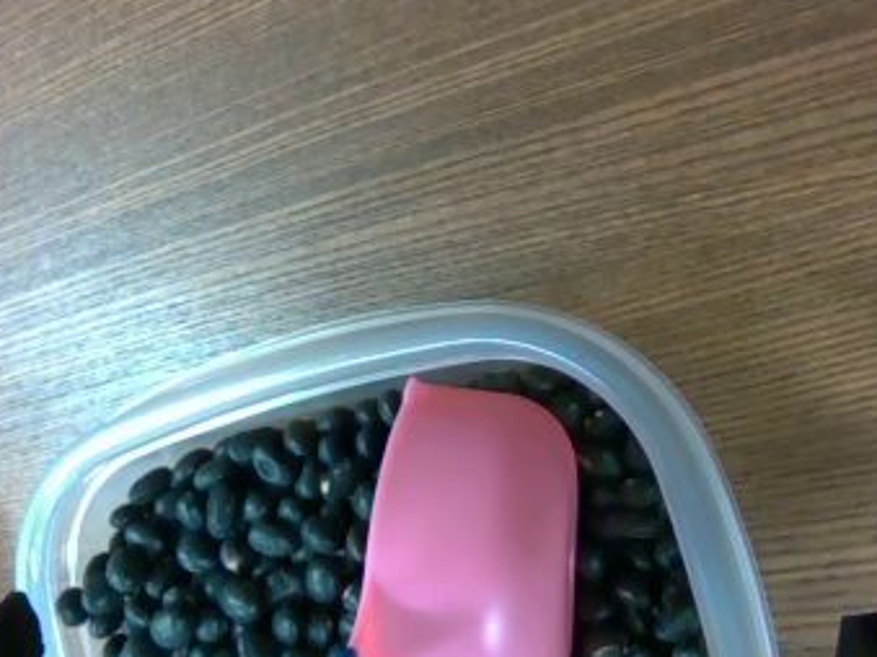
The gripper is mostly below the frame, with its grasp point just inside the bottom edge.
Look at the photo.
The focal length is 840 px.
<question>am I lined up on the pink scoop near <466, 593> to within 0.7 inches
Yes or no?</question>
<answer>no</answer>
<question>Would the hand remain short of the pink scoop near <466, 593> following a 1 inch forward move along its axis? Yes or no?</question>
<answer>yes</answer>
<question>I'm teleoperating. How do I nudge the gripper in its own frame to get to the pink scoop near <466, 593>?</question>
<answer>right: 0.1 inches, down: 1.4 inches, forward: 2.0 inches</answer>
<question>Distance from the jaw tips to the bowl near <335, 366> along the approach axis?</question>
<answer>3.2 inches</answer>
